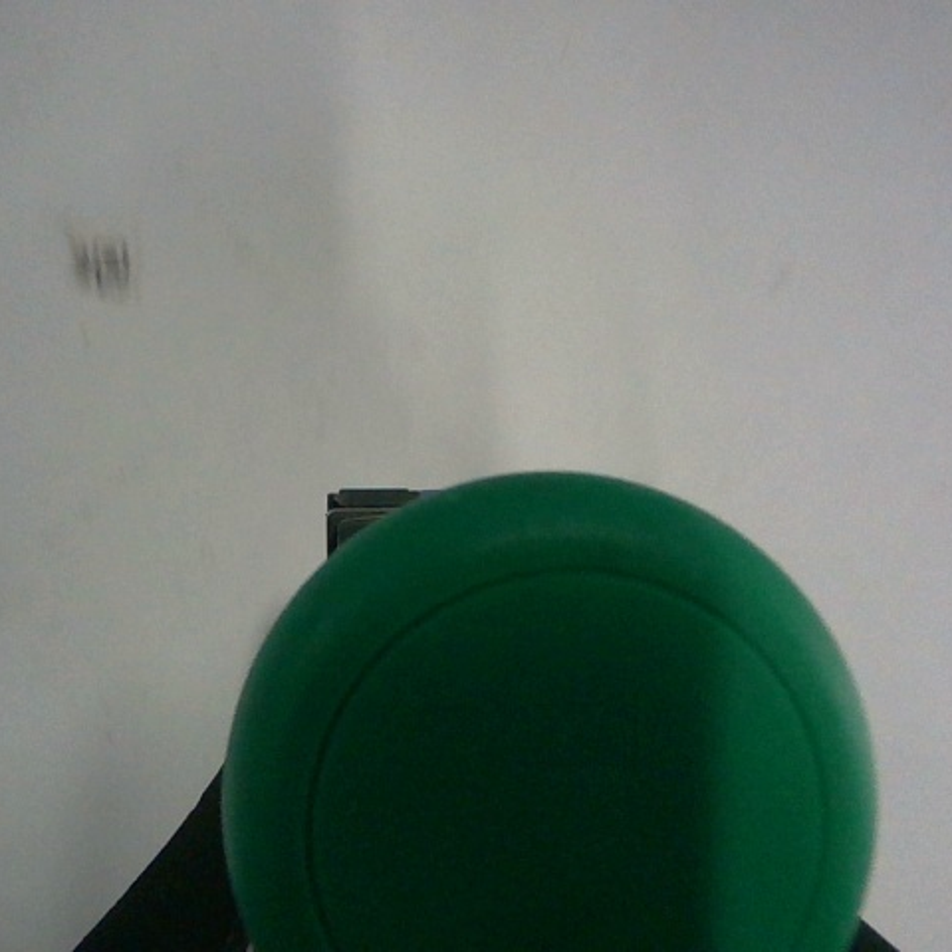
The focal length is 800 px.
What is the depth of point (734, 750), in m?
0.06
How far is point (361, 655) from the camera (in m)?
0.06
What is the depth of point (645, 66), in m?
0.23
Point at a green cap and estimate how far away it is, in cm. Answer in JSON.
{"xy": [548, 718], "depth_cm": 6.3}
